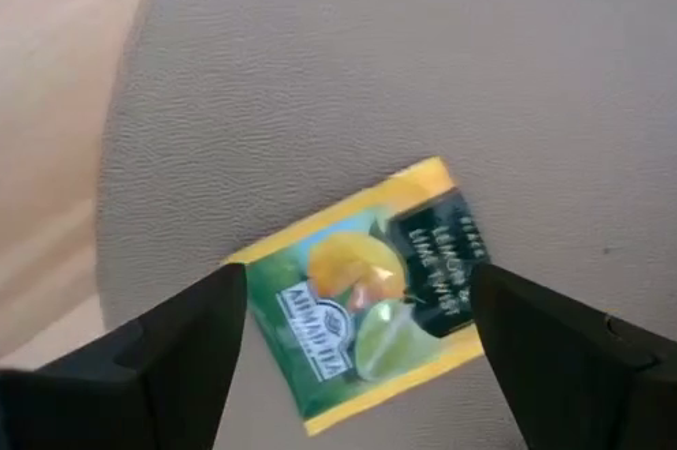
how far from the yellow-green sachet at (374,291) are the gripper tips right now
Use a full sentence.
The gap from the gripper tips to the yellow-green sachet at (374,291) is around 29 mm.
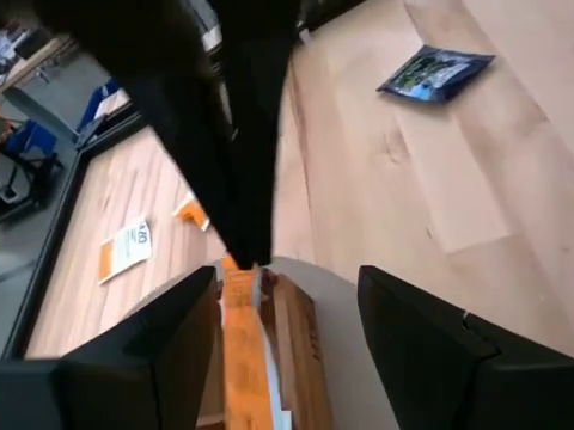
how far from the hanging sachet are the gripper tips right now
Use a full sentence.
The gap from the gripper tips to the hanging sachet is around 17 mm.
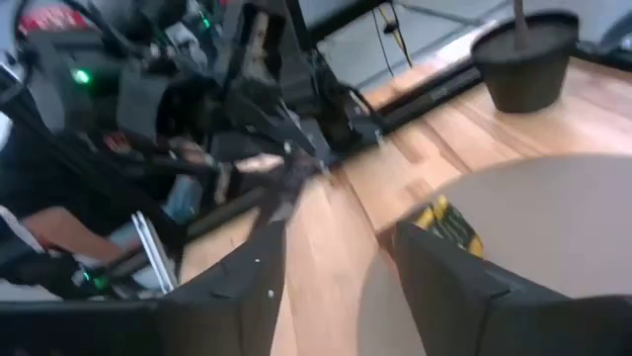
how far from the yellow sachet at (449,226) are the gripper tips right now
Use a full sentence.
The gap from the gripper tips to the yellow sachet at (449,226) is around 223 mm.
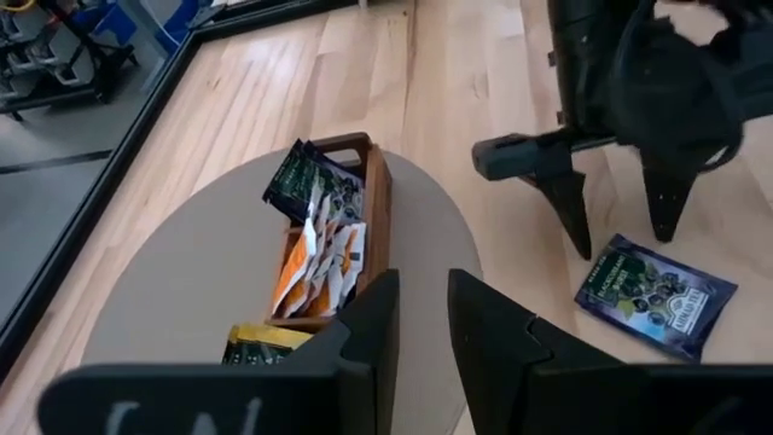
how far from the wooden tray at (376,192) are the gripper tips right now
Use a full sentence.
The gap from the gripper tips to the wooden tray at (376,192) is around 220 mm.
